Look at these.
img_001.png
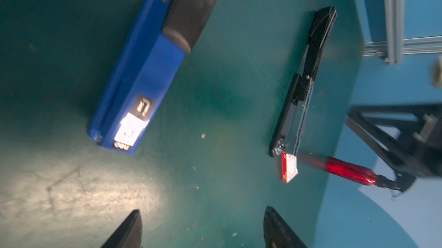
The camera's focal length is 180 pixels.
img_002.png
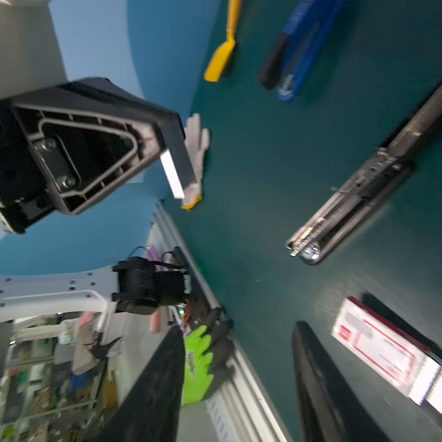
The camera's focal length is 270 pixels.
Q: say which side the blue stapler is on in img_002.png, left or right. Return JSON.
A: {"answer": "right"}
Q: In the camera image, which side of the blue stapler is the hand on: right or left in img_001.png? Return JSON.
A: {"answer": "right"}
